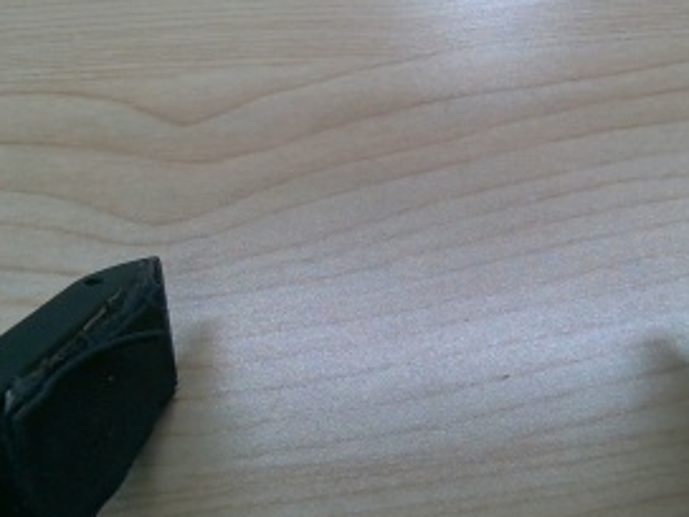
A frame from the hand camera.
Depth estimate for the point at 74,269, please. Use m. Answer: roughly 0.109 metres
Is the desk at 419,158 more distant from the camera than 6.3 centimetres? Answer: yes
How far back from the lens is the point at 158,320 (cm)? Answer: roughly 8.3 centimetres
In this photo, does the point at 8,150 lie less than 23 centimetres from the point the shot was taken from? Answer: yes
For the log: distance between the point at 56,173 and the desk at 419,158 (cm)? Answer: roughly 7.6 centimetres
